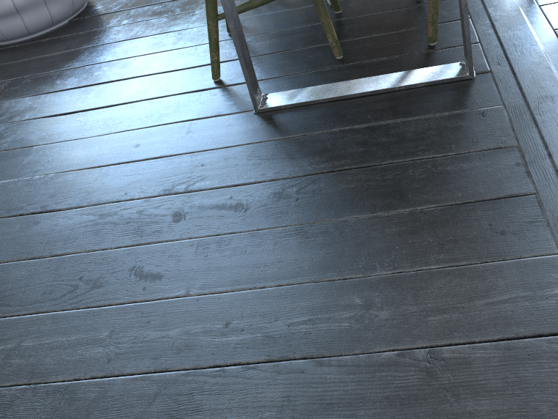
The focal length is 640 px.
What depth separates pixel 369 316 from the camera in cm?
117

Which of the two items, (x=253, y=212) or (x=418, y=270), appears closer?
(x=418, y=270)

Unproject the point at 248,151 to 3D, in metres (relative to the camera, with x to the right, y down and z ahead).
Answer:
(-0.08, -0.15, 1.67)

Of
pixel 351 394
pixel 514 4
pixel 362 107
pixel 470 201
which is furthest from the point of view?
pixel 514 4

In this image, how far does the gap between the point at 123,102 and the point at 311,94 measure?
2.16 feet

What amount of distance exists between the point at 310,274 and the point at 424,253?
225mm

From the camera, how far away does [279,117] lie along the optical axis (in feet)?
5.80

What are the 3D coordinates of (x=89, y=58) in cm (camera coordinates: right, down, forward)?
(-72, -57, 244)

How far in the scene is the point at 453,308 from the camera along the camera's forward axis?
114 centimetres

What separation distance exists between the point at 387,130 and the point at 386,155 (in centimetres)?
10

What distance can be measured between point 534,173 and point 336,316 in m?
0.53

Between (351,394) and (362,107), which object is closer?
(351,394)

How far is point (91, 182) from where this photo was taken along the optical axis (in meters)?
1.74

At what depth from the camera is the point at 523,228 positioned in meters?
1.23

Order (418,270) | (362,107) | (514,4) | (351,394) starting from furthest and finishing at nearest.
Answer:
(514,4) → (362,107) → (418,270) → (351,394)

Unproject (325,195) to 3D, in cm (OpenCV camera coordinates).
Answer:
(10, -3, 146)

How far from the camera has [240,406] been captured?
1.10 m

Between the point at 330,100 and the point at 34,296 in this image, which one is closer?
the point at 34,296

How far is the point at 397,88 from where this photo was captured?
172 centimetres

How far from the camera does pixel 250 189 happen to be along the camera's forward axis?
5.08 ft

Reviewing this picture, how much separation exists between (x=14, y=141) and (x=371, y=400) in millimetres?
1490

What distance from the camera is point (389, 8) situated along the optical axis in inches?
84.7

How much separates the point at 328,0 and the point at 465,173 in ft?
3.72
